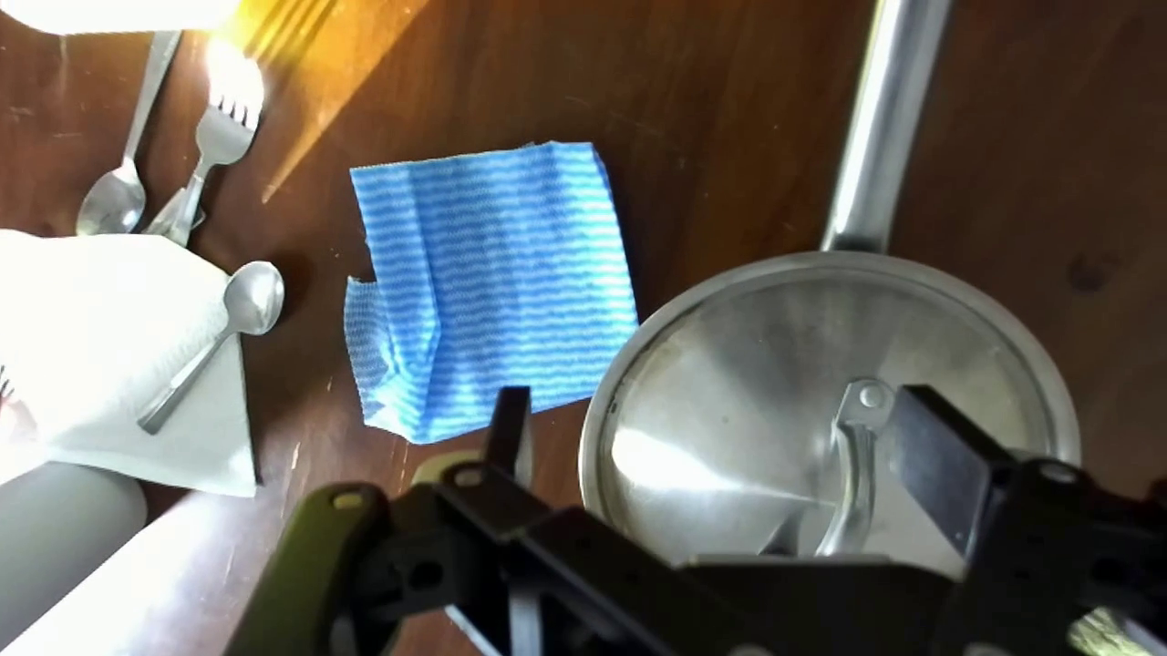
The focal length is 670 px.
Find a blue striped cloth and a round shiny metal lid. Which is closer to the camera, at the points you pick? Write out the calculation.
Blue striped cloth: at (497, 292), depth: about 34.9 cm
Round shiny metal lid: at (748, 383), depth: about 26.1 cm
Depths: 26.1 < 34.9
Closer to the camera: round shiny metal lid
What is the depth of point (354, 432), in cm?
40.0
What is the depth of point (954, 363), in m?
0.247
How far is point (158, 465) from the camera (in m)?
0.425
